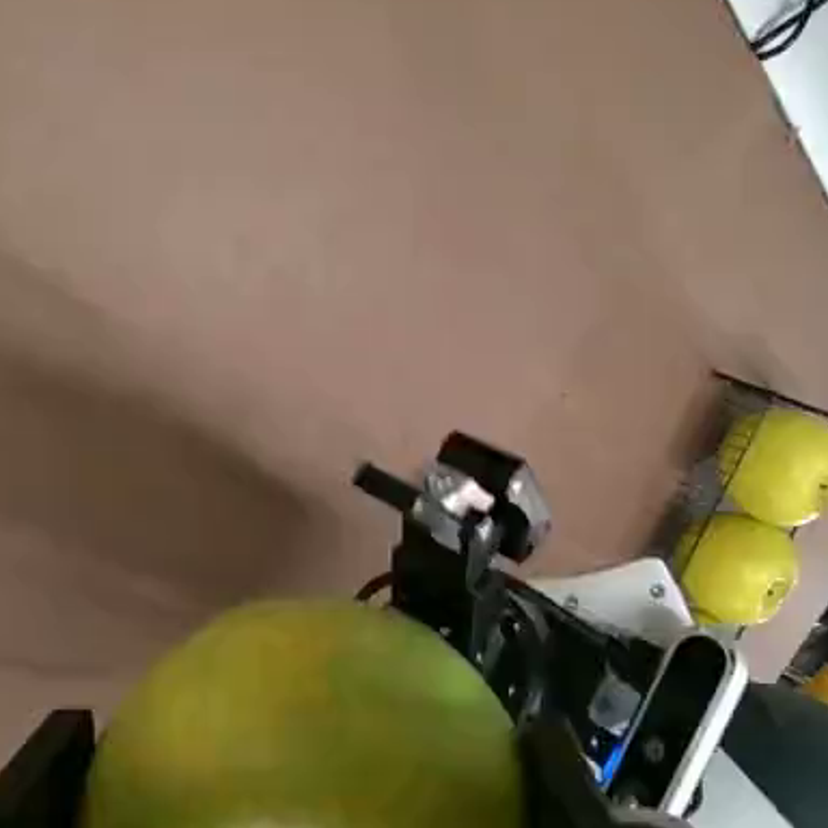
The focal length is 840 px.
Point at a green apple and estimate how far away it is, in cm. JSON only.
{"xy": [302, 790], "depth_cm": 11.9}
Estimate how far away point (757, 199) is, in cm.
72.6
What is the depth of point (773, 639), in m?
1.12
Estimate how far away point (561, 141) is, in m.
0.58
